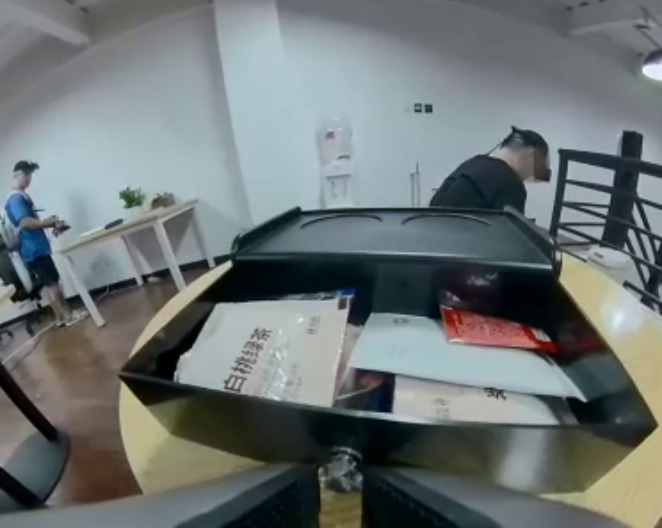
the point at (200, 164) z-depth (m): 2.534
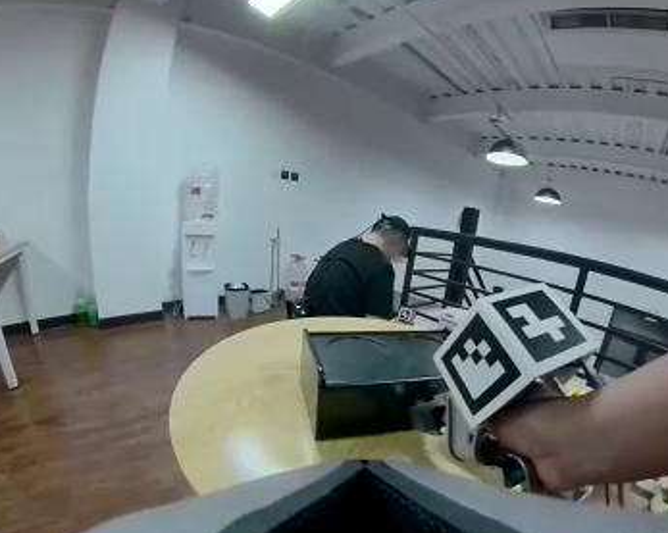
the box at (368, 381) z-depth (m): 0.289
